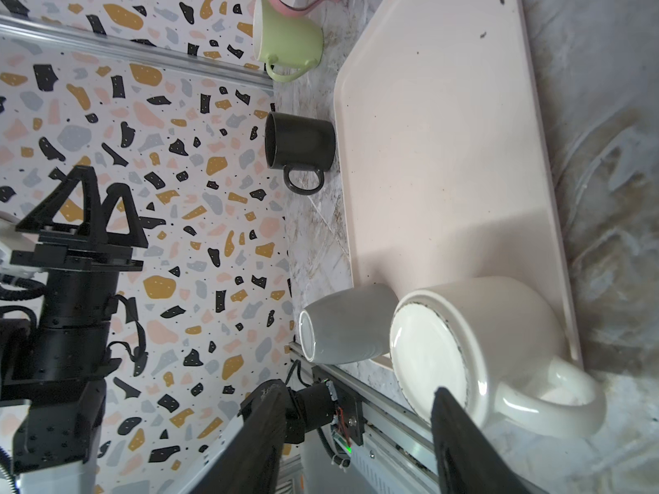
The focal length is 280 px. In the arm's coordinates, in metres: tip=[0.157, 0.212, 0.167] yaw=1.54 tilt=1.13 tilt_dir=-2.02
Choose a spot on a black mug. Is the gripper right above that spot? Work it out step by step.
Black mug: pixel (299, 138)
Where the gripper would land: (573, 326)
Gap right in the image ~ -0.346 m
Gap up in the image ~ 0.171 m
Image right, in the arm's axes = (cos(yaw), sin(yaw)) = (cos(1.54), sin(1.54)) = (0.031, 1.000)
Image up, in the arm's axes = (-sin(yaw), cos(yaw)) = (-1.000, 0.031)
Move = gap right * image right + gap up * image up = -0.346 * (0.031, 1.000) + 0.171 * (-1.000, 0.031) = (-0.182, -0.341) m
Target = tip + move = (0.157, 0.212) + (-0.182, -0.341) = (-0.025, -0.129) m
Length of the move = sqrt((-0.182)**2 + (-0.341)**2) = 0.387 m
Lined up (within 0.02 m)? 0.387 >= 0.02, so no
